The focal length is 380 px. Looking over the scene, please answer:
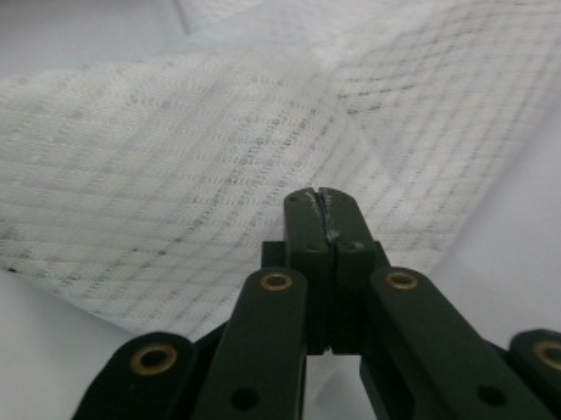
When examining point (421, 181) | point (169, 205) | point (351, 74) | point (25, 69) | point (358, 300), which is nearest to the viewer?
point (358, 300)

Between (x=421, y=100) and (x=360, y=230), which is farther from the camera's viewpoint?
(x=421, y=100)

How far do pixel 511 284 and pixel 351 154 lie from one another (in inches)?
2.97

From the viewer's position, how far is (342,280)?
0.258ft

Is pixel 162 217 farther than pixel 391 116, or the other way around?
pixel 391 116

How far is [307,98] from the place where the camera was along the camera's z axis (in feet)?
0.518

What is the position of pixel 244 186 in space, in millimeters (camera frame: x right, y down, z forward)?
(-13, -8, 136)

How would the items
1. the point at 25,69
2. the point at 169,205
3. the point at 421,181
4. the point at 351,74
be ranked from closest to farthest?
the point at 169,205, the point at 421,181, the point at 351,74, the point at 25,69

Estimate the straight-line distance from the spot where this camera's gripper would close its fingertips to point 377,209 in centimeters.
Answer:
4.1

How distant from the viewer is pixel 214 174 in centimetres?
13.5

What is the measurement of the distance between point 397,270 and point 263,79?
10.1 cm

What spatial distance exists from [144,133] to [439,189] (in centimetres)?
11.1

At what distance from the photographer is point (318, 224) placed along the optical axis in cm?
8.9

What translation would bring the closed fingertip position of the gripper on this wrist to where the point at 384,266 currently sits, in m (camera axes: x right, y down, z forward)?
(0.008, 0.005, -0.035)

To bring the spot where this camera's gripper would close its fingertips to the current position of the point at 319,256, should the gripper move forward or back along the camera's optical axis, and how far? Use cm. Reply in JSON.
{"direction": "back", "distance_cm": 3.4}

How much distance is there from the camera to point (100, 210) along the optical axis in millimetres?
131

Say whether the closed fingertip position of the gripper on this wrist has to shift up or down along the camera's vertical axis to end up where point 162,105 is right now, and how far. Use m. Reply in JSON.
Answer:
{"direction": "up", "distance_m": 0.043}

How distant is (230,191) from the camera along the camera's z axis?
0.134 metres

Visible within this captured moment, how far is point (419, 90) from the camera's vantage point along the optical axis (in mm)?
170

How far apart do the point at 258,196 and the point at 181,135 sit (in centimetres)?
3.5

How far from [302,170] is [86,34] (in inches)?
6.18

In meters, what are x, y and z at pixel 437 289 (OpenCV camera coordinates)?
(0.029, 0.015, 0.070)

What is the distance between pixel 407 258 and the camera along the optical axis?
12.8 cm

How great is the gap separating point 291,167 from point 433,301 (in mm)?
84

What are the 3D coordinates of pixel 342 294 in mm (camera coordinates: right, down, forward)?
(13, 18, 79)

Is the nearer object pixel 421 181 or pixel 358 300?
pixel 358 300

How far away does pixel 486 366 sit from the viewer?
0.169 feet
